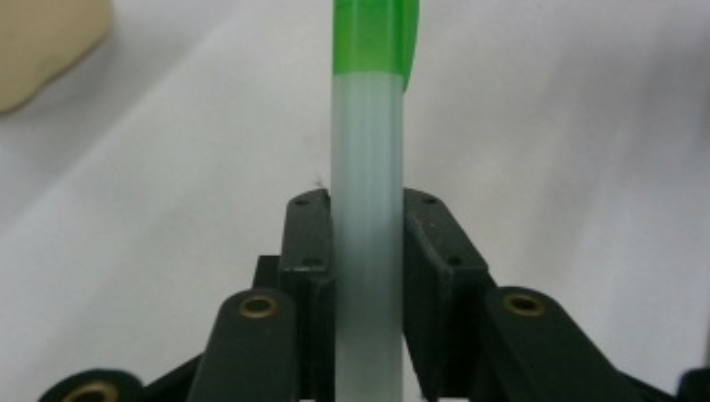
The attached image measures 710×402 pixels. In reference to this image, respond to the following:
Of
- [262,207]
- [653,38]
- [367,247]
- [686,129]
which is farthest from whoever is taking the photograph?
[653,38]

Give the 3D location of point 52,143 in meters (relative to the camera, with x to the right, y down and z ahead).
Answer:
(-0.125, -0.024, 0.190)

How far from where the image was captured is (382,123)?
0.261 ft

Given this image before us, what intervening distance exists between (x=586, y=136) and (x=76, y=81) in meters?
0.24

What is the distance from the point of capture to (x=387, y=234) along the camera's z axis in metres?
0.08

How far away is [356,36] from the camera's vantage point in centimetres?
8.0

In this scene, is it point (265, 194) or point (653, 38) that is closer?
point (265, 194)

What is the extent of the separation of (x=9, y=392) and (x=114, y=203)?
7.3 cm

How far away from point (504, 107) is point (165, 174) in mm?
166

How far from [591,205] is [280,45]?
0.17 m

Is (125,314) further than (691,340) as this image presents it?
No

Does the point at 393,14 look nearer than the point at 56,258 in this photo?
Yes

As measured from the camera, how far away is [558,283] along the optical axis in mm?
208

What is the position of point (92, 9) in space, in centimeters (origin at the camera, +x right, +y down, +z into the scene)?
(-11.1, -8.1, 19.4)

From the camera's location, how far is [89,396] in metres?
0.06

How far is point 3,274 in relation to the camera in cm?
16.4

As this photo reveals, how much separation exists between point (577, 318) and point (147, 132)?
7.68 inches

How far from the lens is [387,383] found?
0.268 feet

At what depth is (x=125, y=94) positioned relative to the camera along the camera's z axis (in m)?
0.21

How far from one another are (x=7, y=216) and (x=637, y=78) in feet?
1.03

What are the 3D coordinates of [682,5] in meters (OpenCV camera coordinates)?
(0.206, -0.124, 0.316)

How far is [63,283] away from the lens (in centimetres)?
16.7

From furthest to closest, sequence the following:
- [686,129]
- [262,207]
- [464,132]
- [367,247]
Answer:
[686,129], [464,132], [262,207], [367,247]
